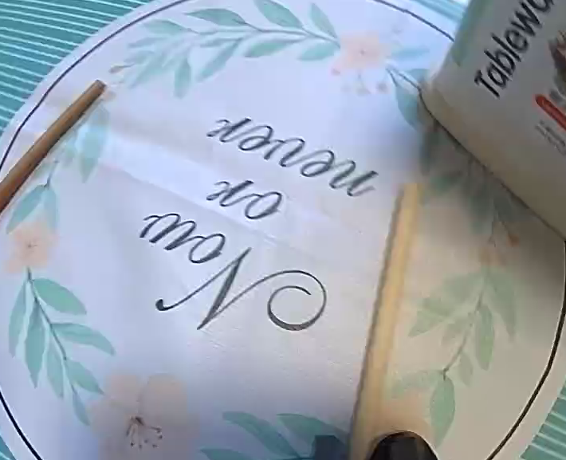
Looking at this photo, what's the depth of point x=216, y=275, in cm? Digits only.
14.1
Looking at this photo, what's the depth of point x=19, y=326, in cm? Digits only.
13.9
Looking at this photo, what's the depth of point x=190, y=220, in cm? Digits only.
14.7
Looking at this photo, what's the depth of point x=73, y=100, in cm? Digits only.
16.4
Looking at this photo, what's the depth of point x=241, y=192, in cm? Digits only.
14.9
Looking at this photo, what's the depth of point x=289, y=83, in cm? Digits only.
16.1
